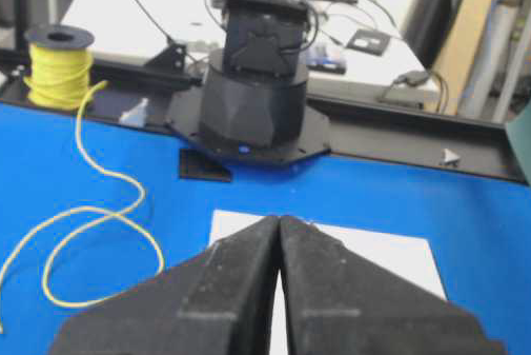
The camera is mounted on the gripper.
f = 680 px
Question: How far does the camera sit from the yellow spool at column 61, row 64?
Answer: 78 cm.

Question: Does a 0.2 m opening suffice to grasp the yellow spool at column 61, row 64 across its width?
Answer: Yes.

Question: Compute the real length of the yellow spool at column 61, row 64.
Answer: 10 cm.

